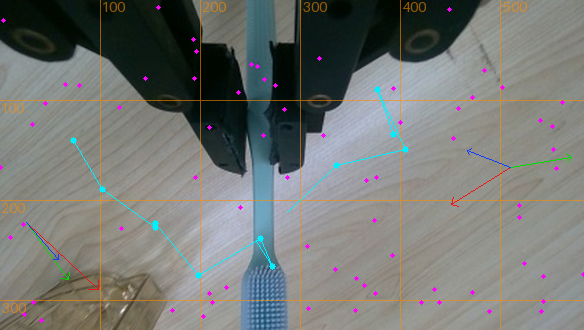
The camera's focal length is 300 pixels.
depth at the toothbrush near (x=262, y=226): 9.9 centimetres
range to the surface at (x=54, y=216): 20.8 centimetres
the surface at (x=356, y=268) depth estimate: 22.3 centimetres
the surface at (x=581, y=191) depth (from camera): 22.1 centimetres
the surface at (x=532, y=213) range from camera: 22.3 centimetres
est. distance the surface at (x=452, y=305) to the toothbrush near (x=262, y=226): 20.9 centimetres
